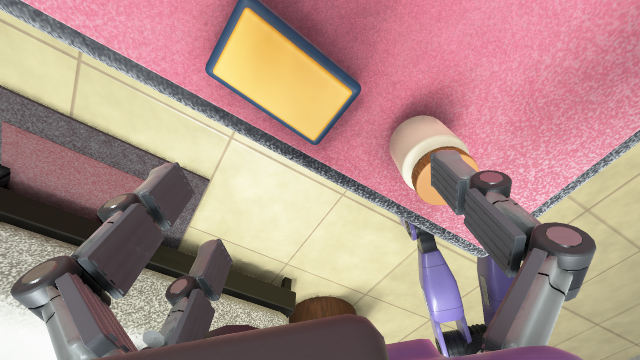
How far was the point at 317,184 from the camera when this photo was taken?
1344 millimetres

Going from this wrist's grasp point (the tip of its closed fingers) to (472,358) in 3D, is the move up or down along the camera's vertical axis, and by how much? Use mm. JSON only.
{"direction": "down", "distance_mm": 18}

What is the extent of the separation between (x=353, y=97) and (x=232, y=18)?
0.465 ft

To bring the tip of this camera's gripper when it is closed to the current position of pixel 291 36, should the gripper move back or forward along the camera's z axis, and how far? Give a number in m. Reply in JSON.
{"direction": "forward", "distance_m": 0.113}

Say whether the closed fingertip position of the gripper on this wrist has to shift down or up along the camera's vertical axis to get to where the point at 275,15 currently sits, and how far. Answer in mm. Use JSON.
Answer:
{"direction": "up", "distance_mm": 166}

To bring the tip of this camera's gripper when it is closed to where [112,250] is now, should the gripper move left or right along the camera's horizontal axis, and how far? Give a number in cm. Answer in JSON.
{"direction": "left", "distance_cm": 6.9}

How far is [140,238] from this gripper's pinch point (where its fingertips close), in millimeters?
84

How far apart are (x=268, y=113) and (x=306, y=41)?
85 millimetres

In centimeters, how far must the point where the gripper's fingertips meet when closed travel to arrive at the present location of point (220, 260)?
6.9

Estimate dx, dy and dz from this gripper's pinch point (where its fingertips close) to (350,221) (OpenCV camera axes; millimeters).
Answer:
(168, 218, 1325)

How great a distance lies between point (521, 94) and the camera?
338mm

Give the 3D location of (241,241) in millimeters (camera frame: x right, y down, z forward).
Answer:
(-444, 348, 1539)

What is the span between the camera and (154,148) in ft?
4.00

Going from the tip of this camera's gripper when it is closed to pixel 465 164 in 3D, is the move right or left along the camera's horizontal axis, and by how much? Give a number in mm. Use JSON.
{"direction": "right", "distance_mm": 71}

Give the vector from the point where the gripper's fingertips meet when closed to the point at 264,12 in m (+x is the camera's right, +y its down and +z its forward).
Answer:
(-0.050, -0.165, 0.102)

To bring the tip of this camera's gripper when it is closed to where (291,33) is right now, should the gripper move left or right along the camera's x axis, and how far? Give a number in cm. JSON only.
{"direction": "left", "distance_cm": 2.6}

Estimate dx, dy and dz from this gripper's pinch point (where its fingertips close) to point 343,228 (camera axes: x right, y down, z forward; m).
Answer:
(0.132, 0.260, 1.351)

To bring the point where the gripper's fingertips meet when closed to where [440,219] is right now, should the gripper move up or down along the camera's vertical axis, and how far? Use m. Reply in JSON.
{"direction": "down", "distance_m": 0.057}

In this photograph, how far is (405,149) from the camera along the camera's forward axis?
1.021ft
